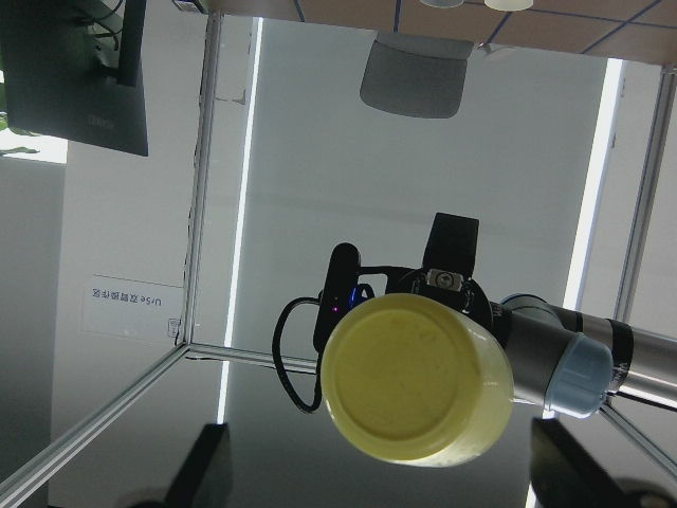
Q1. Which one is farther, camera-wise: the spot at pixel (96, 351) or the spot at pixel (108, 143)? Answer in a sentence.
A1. The spot at pixel (96, 351) is further away.

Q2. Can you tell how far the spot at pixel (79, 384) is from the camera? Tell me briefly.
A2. Roughly 2.67 m from the viewpoint.

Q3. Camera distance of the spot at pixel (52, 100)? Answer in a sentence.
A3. The depth is 0.90 m.

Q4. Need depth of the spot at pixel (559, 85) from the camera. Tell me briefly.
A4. 2.33 m, roughly.

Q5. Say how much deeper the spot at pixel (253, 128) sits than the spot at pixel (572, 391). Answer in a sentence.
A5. The spot at pixel (253, 128) is farther by 2.05 m.

